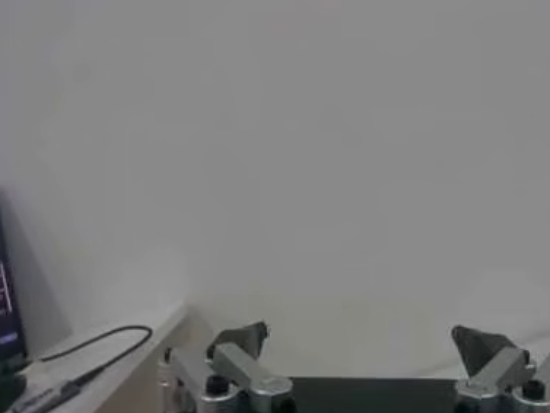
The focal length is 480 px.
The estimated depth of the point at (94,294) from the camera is 726 mm.
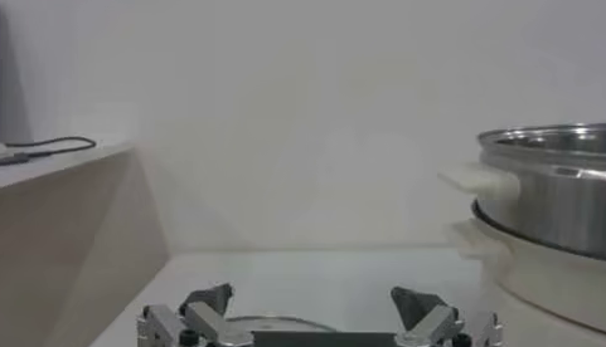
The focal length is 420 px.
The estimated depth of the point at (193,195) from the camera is 728 mm.
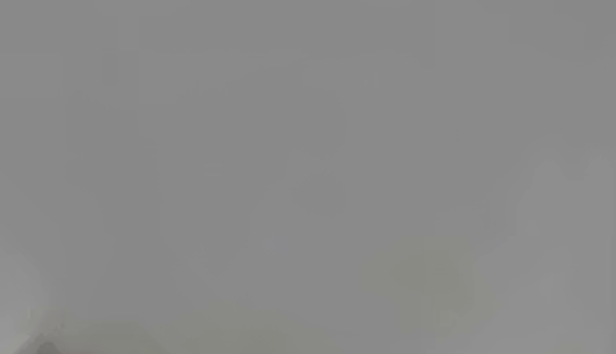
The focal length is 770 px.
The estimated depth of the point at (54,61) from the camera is 637 mm.
